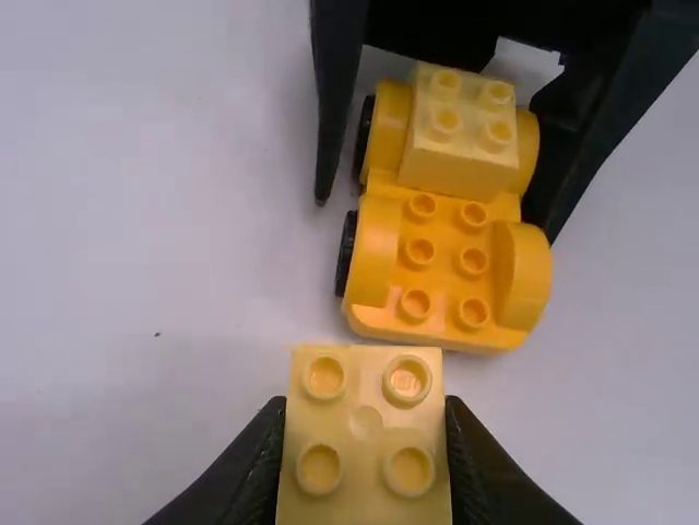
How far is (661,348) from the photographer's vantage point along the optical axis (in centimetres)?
15.0

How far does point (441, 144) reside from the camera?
12.3cm

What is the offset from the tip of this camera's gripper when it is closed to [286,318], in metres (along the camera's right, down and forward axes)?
(-0.023, -0.018, 0.039)

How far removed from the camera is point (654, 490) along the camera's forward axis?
129mm

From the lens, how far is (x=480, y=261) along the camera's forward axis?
0.419 feet

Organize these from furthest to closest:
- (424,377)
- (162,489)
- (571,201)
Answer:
1. (571,201)
2. (162,489)
3. (424,377)

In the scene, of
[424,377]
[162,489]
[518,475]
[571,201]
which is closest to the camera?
[518,475]

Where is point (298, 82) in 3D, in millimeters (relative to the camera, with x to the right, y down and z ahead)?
(-25, -77, 177)

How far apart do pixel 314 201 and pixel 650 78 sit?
108 millimetres

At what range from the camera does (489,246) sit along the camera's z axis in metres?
0.13

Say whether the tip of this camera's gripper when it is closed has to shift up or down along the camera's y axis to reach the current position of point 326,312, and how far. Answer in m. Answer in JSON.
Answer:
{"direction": "up", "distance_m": 0.020}

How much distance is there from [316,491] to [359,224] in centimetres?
6.7

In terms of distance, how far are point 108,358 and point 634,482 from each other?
0.528 ft

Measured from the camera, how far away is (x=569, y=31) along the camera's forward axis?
139mm

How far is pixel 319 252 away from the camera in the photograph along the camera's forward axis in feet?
0.48

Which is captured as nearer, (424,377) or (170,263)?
(424,377)

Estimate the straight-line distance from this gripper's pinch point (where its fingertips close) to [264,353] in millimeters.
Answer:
45

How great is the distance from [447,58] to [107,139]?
0.13 meters

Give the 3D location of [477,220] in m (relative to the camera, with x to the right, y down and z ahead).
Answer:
(0.037, -0.014, 0.133)

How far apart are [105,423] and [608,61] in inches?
6.89

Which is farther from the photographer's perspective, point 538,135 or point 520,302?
point 538,135

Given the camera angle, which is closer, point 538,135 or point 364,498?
point 364,498

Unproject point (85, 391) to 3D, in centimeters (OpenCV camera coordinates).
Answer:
(-7.6, 3.4, 11.7)

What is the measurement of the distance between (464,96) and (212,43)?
11.5 centimetres

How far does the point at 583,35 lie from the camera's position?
137 millimetres

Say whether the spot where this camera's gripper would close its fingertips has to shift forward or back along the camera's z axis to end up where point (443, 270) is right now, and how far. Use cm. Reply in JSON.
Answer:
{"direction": "forward", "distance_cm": 3.1}

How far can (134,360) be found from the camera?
4.82 inches
